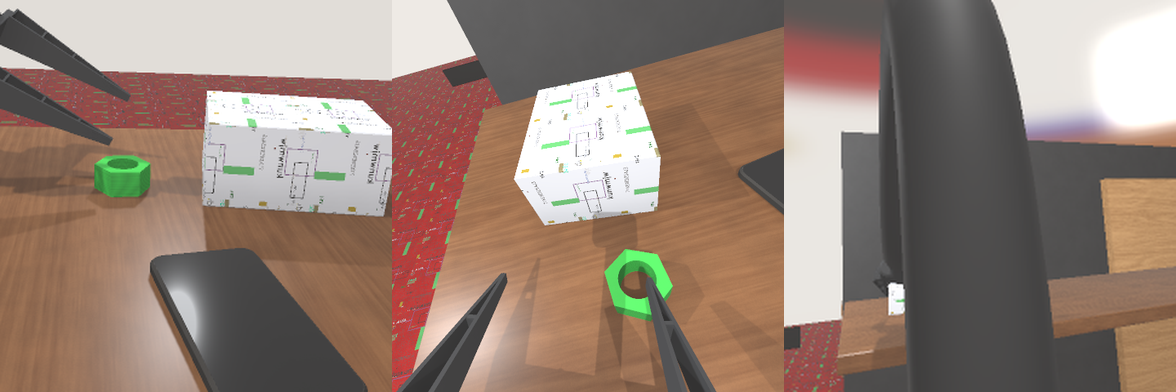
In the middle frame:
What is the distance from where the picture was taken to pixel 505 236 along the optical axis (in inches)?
8.39

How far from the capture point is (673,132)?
0.850ft

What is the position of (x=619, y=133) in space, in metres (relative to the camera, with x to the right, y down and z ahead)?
(0.024, -0.048, 0.171)

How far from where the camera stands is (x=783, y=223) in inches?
6.53

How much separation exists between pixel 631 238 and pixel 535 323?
96 mm

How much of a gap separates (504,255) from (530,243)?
25 millimetres

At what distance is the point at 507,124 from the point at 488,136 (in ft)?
0.115

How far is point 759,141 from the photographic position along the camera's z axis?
0.224 metres

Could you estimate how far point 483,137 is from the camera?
1.115ft

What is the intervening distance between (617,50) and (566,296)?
53.2 centimetres

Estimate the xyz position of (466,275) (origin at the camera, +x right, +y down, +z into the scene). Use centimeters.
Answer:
(-10.5, 6.9, 19.5)

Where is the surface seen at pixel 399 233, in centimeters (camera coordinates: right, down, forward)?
(-119.2, 23.7, 143.5)

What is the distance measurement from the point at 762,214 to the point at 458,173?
192.2 cm

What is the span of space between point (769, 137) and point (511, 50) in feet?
1.611

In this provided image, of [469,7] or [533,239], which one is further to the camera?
[469,7]

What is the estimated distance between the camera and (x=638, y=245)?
0.587 ft

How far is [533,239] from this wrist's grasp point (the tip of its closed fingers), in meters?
0.091

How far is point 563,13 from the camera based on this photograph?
1.434 ft

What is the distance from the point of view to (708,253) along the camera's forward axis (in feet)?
0.537

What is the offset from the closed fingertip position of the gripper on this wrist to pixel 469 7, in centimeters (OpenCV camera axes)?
(-21.0, -39.0, 28.6)

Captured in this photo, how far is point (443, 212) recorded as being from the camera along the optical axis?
1475mm
